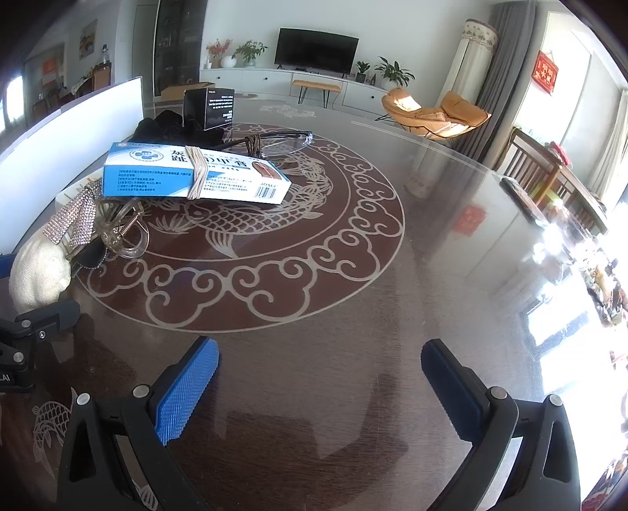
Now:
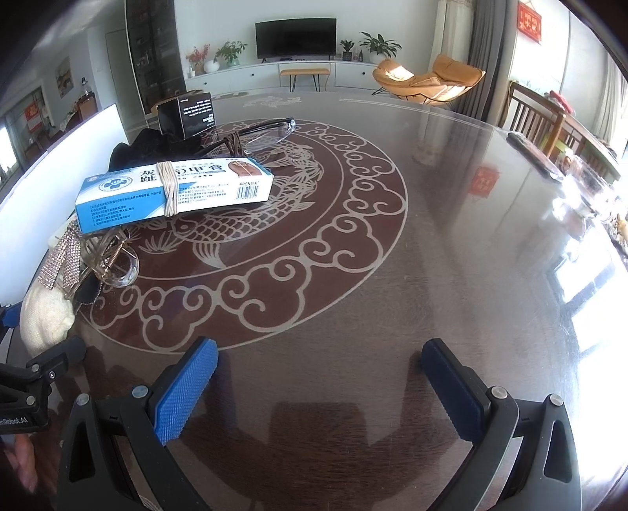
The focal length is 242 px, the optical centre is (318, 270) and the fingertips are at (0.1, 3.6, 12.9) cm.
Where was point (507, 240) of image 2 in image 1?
[486, 277]
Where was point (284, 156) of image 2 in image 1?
[297, 166]
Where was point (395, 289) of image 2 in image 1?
[388, 300]
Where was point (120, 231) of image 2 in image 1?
[139, 202]
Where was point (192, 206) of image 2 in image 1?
[214, 195]
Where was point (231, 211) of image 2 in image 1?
[245, 207]
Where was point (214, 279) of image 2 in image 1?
[225, 267]
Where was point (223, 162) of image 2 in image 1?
[247, 160]
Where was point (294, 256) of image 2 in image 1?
[302, 258]
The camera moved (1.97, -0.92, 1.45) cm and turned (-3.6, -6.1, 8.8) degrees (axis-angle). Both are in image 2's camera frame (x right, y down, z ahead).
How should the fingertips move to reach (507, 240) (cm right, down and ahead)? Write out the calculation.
Same point in image 1: (486, 277)
Lens distortion: too large to triangulate
Depth ≈ 16.1 cm
Right of the camera ≈ 16.3 cm
Down from the camera ≈ -2.5 cm
From the fingertips = (right, down, depth) − fingertips = (16.3, -2.5, 16.1) − (0.1, 3.6, 12.9) = (16.2, -6.1, 3.2) cm
Is that point where the fingertips would close? no
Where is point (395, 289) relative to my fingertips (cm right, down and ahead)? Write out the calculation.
Same point in image 1: (388, 300)
Lens distortion: small
Corrected for the turn = (388, 300) rotated by (3.6, 6.1, -8.8) degrees = (419, 272)
Shift in x = 419 − 395 = 24 px
Pixels from centre = 419 − 318 = 101 px
Depth = (focal length × move right − pixels from centre × move ahead) ÷ shift = (242 × 1.97 − 101 × 1.45) ÷ 24 = (476.74 − 146.45) ÷ 24 = 330.29 ÷ 24 = 13.8 cm
Right of the camera ≈ 4.6 cm
Down from the camera ≈ 1.2 cm
From the fingertips = (right, down, depth) − fingertips = (4.6, 1.2, 13.8) − (0.1, 3.6, 12.9) = (4.5, -2.4, 0.9) cm
Is that point where the fingertips would close? no
